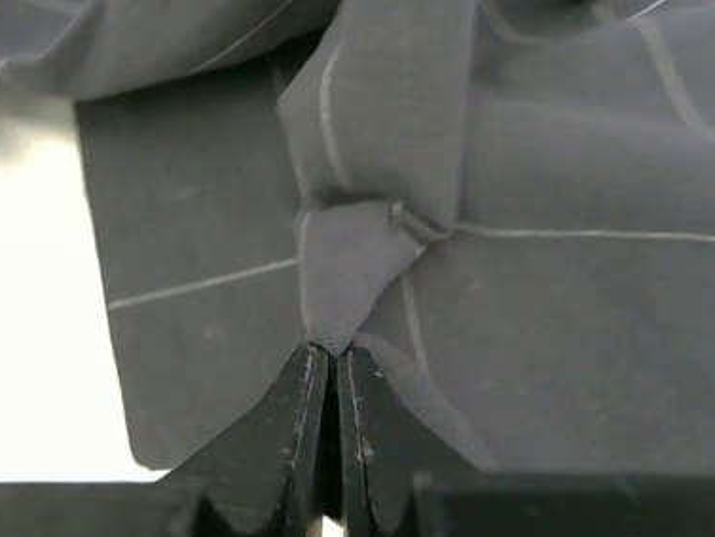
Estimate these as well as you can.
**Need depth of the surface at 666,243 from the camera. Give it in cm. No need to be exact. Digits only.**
21

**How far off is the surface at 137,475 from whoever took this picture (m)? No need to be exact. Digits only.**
0.26

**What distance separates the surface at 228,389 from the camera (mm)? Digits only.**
256

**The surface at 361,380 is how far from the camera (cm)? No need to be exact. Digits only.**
12

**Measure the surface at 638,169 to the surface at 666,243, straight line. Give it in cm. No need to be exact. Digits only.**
2

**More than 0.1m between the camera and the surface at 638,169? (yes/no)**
yes

